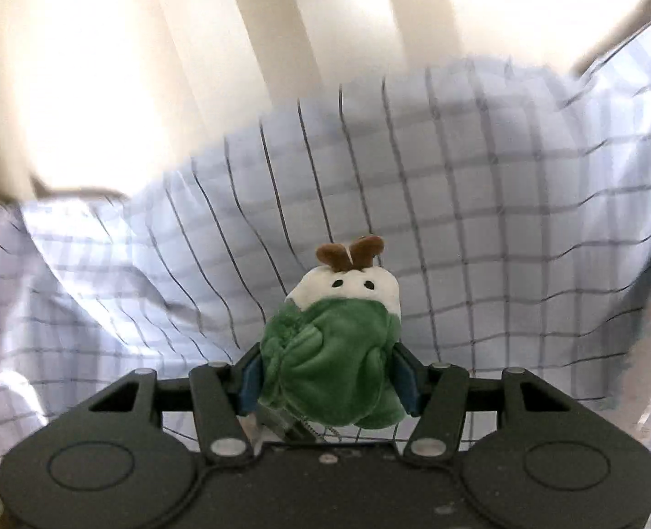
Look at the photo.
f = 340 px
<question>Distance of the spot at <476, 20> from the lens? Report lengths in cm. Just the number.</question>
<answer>19.1</answer>
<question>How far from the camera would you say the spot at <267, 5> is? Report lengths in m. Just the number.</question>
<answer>0.211</answer>
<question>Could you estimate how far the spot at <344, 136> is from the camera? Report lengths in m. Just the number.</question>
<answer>0.221</answer>
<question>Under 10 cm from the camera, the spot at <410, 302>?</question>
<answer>no</answer>
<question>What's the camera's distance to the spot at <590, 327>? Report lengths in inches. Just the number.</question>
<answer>8.4</answer>
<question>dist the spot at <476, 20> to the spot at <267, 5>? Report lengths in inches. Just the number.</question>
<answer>6.5</answer>
